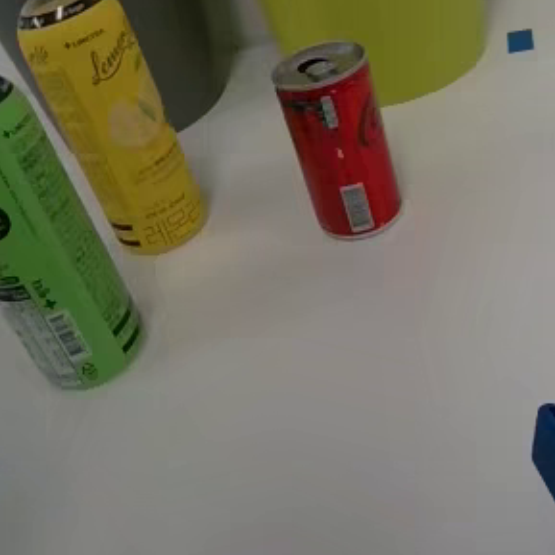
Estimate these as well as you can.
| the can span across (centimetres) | 5.0 |
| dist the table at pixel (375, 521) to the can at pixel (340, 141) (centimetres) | 19.5 |
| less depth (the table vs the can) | table |
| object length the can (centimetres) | 11.3 |
